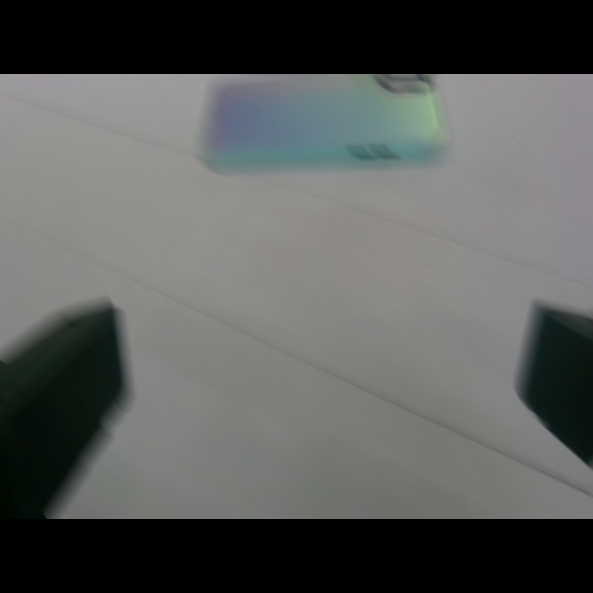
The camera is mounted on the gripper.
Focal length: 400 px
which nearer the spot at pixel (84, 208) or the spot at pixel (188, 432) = the spot at pixel (188, 432)
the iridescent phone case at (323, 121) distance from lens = 25.3 centimetres
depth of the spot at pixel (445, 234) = 21.3 centimetres
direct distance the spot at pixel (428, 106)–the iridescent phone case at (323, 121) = 6.7 centimetres
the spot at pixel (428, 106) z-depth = 25.4 centimetres
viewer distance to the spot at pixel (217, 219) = 23.0 centimetres
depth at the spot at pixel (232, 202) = 23.5 centimetres
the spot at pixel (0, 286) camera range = 22.0 centimetres
